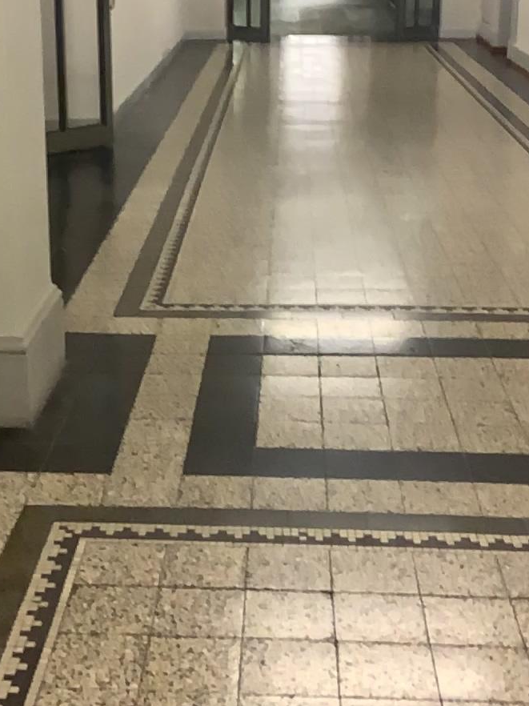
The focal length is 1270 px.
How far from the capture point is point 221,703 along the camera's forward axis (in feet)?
8.50

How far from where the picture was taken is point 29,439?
12.5ft

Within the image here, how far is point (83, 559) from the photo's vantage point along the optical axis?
3118 mm

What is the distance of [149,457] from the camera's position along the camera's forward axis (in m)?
3.69

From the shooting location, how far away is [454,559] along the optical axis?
3.16 metres

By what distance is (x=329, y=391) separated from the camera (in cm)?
418

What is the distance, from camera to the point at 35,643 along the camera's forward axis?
2.77 m

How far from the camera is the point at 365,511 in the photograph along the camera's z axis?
133 inches

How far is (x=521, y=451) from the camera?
3756 mm
